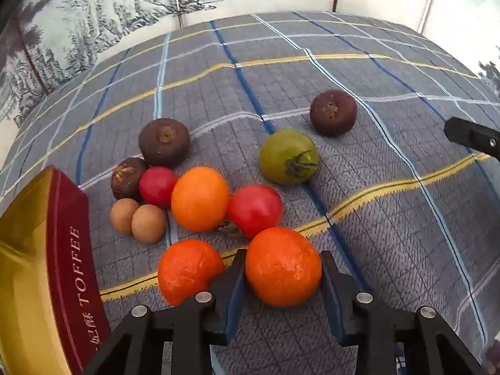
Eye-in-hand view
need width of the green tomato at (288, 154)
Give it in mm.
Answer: 37 mm.
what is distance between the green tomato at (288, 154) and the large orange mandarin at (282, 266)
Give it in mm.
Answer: 67 mm.
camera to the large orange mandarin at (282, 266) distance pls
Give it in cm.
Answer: 9.2 cm.
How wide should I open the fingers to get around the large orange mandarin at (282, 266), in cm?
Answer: 3.6 cm.
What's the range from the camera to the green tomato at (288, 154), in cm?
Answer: 12.9 cm.
